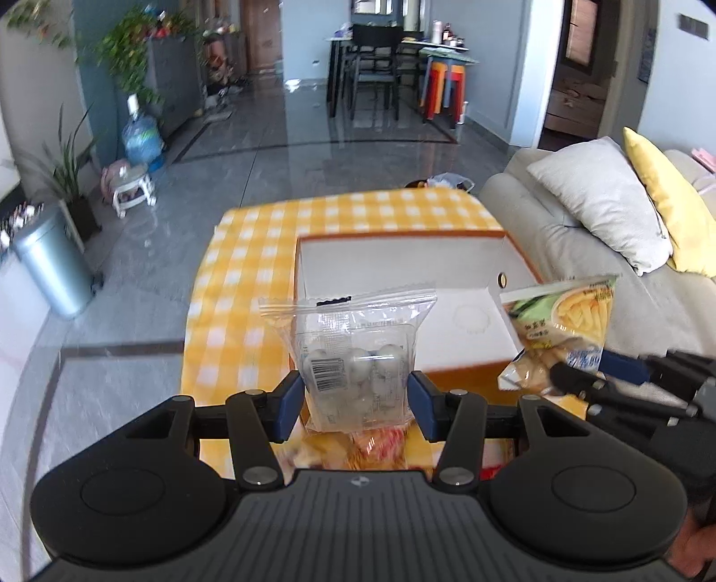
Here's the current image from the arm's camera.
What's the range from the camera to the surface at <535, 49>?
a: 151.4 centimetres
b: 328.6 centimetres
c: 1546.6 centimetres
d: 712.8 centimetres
a

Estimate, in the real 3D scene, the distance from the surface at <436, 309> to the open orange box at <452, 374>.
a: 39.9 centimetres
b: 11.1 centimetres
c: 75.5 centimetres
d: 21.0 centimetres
d

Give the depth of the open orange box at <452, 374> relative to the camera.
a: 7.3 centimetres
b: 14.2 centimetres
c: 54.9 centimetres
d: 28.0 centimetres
d

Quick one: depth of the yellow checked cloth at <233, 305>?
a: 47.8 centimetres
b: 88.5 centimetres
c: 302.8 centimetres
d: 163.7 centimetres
a

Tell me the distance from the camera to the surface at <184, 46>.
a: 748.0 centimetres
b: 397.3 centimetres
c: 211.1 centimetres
c

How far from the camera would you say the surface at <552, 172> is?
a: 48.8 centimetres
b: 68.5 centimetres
b

